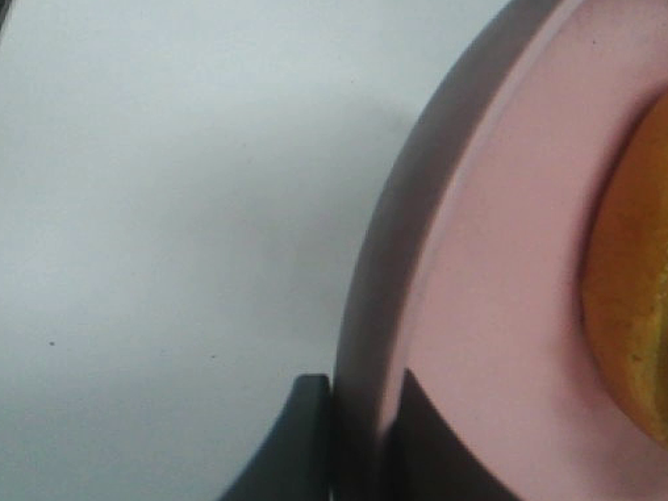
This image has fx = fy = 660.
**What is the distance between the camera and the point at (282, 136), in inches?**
10.3

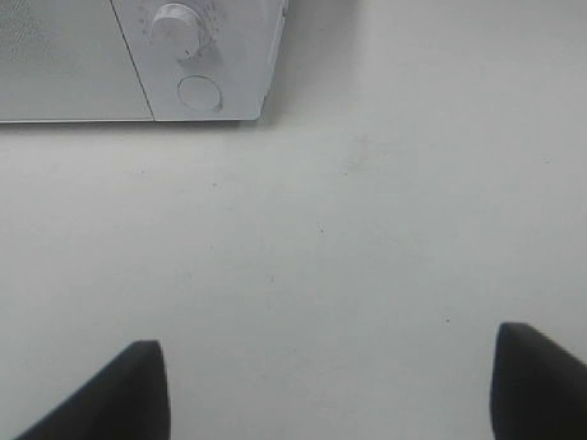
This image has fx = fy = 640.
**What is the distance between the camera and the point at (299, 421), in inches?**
14.7

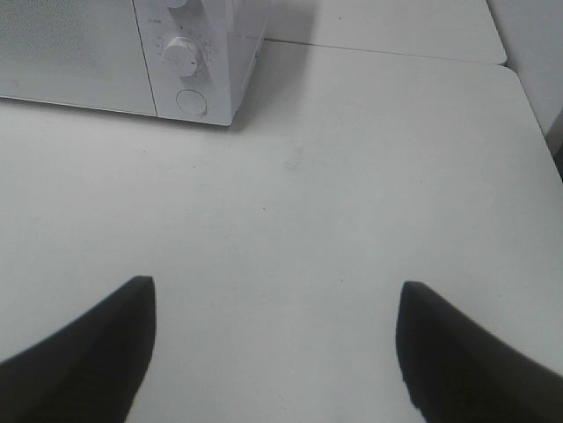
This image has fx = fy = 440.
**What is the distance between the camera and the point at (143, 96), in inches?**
20.4

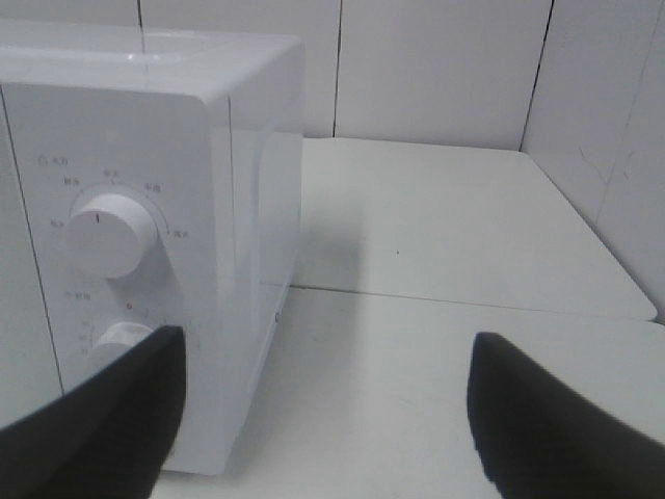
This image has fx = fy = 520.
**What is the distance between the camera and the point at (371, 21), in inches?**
35.8

